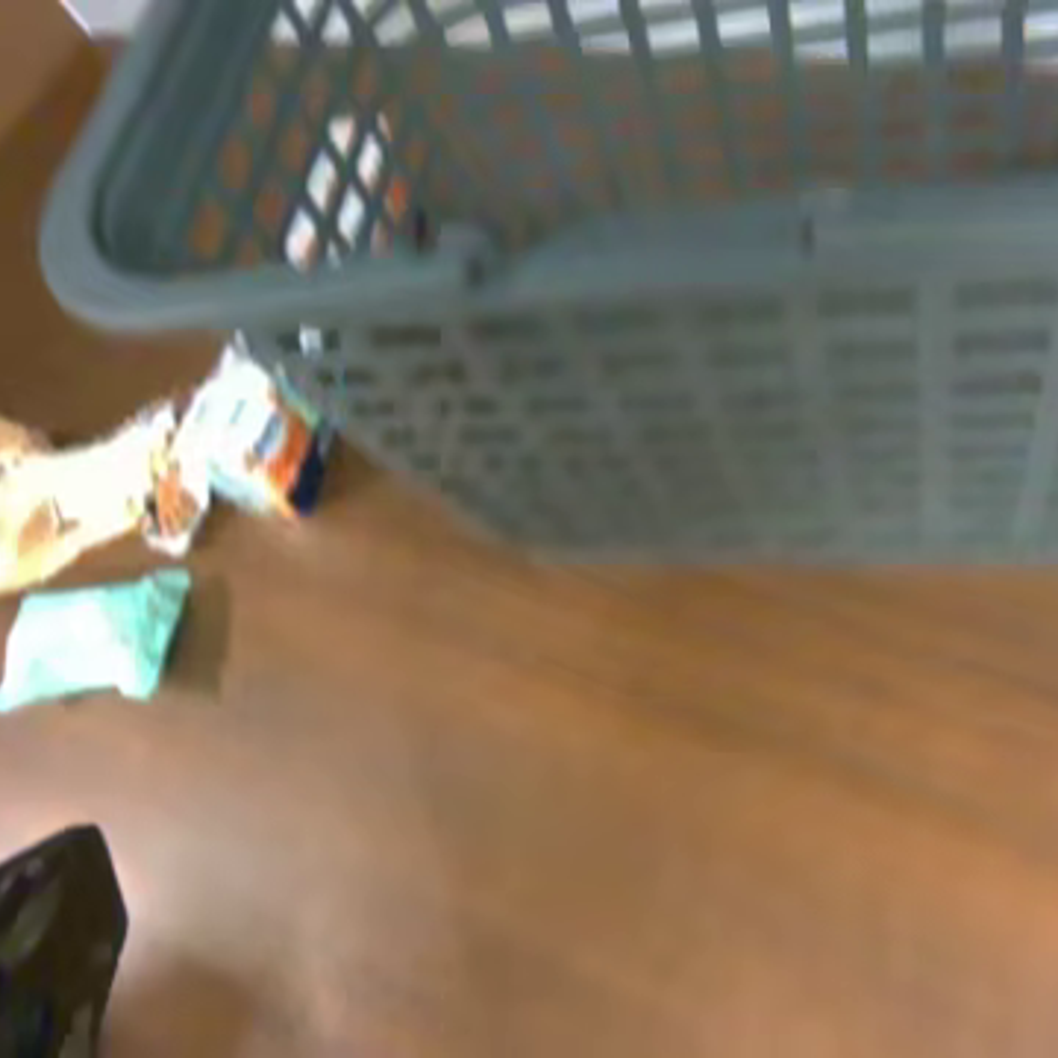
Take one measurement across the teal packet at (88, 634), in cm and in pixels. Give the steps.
True span ≈ 6.0 cm
Edges: (84, 589), (94, 688)
Span in pixels = √((94 − 84)² + (688 − 589)²) = 100 px
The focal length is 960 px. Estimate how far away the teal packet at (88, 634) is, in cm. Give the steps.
Depth = focal length × true span ÷ span in pixels = 960 × 6.0 ÷ 100 = 57.6 cm
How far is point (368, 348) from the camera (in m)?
0.306
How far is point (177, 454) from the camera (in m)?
0.597
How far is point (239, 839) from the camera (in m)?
0.507
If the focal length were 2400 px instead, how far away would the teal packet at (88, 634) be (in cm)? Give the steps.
Depth = focal length × true span ÷ span in pixels = 2400 × 6.0 ÷ 100 = 144.0 cm
